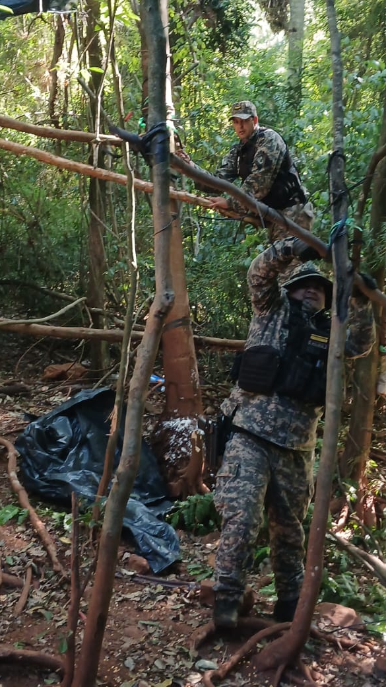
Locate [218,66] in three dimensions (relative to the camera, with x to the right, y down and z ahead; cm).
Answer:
(33, -366, 907)

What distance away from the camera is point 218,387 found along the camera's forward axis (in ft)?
21.6

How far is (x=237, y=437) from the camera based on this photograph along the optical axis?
374 cm

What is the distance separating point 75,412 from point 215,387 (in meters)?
1.56

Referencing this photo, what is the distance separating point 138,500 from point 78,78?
3.39 meters

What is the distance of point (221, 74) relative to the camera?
8667 millimetres

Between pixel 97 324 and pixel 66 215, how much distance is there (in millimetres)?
2051

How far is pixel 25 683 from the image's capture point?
298cm

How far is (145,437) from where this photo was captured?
223 inches

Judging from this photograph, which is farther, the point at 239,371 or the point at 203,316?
the point at 203,316

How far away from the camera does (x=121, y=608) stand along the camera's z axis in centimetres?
384

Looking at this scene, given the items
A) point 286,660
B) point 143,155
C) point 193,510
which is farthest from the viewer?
point 193,510

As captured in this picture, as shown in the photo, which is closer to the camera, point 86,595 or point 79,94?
point 86,595

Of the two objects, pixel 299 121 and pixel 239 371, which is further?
pixel 299 121

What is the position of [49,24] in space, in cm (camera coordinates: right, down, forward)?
(-140, -312, 674)

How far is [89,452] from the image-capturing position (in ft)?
17.4

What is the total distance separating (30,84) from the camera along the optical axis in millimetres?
7715

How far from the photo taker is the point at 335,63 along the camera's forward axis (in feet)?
10.3

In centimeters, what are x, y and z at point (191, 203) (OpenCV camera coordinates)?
(-1, -83, 410)

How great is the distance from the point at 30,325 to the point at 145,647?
7.57 ft

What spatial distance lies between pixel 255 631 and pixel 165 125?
2540 mm

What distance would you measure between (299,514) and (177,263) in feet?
7.96

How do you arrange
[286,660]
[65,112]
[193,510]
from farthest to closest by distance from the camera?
1. [65,112]
2. [193,510]
3. [286,660]
